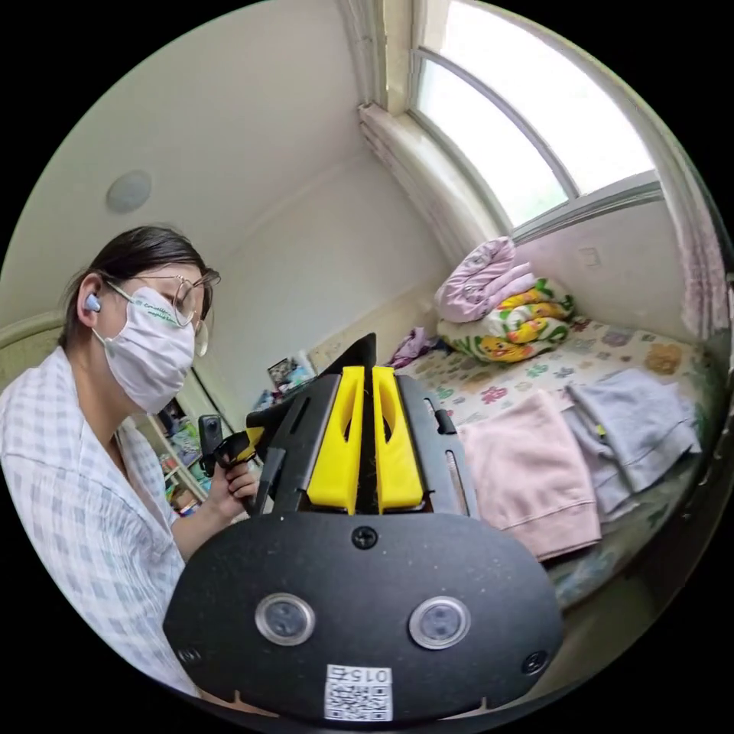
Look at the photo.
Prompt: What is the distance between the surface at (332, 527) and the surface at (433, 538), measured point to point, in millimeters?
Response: About 26 mm apart.

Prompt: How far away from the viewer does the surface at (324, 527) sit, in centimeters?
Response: It's about 5 cm away.

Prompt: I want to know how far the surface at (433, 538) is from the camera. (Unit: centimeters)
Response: The camera is 4 cm from the surface at (433, 538).

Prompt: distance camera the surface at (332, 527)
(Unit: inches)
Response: Roughly 2 in from the viewpoint.

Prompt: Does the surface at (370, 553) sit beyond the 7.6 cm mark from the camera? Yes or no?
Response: no

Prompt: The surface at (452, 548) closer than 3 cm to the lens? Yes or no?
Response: no

